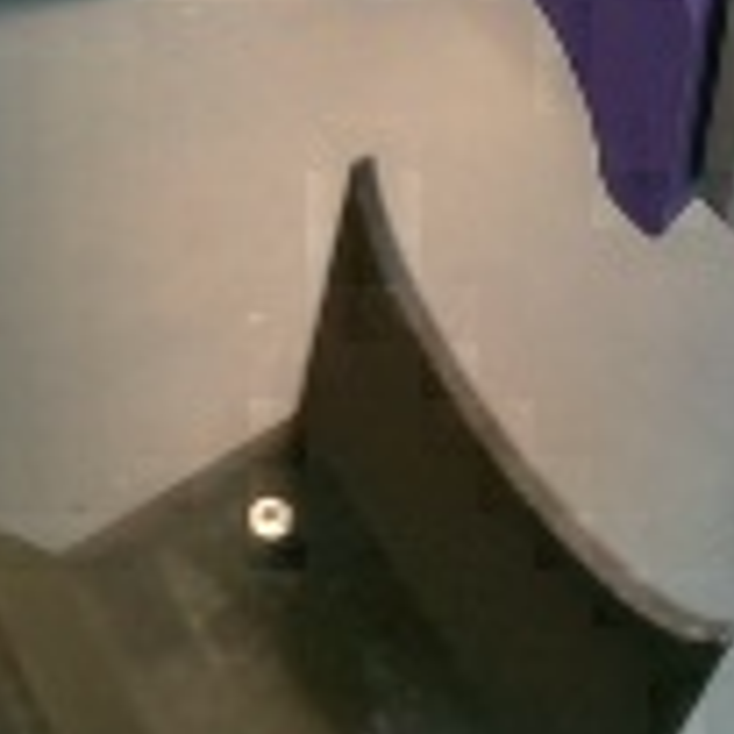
More than 62 cm between the camera and the fixture @ (x=324, y=723)? Write 1 for yes and 0 for no.
0
Need the farther of point (x=566, y=210) and point (x=252, y=716) from the camera.
point (x=566, y=210)
Would you say point (x=160, y=481) or point (x=24, y=117) is farther from the camera?
point (x=24, y=117)
How much distance separates the camera from point (x=367, y=730)? Give it in centimetres. Leave out the unit.
27.1
i need the depth for point (x=309, y=680)
Give it in centimetres. Leave out the unit.
27.4
